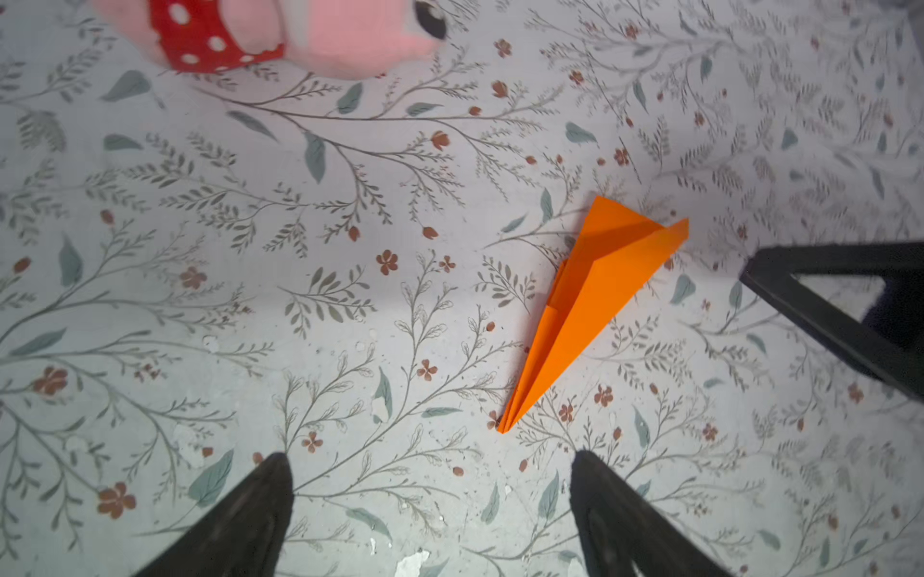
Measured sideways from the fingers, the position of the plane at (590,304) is 114 mm right.
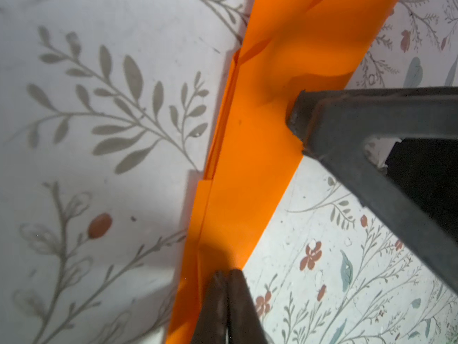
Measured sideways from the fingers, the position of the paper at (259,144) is 13 mm right.
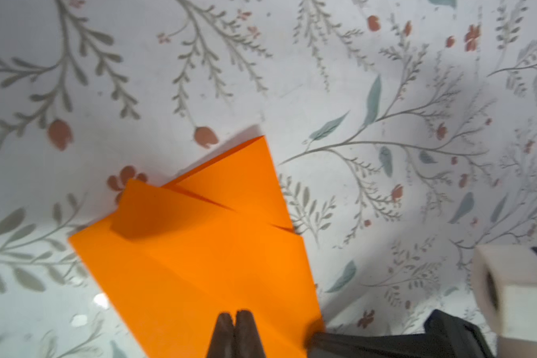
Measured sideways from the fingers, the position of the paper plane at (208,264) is 13 mm left.
